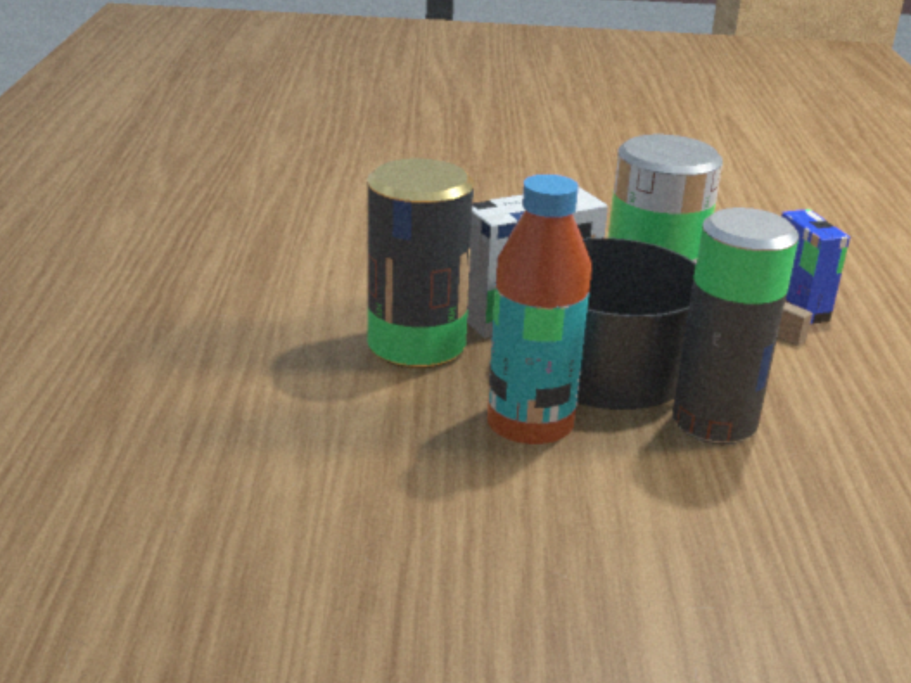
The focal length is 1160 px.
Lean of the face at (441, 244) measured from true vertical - 0°
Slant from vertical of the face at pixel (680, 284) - 1°
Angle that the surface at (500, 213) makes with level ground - 1°
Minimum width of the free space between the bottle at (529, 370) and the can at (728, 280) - 0.061 metres
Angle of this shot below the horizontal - 29°
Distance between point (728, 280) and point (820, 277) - 0.209 metres
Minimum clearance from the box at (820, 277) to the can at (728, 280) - 0.139 metres
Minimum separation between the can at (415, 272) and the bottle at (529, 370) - 0.053 metres
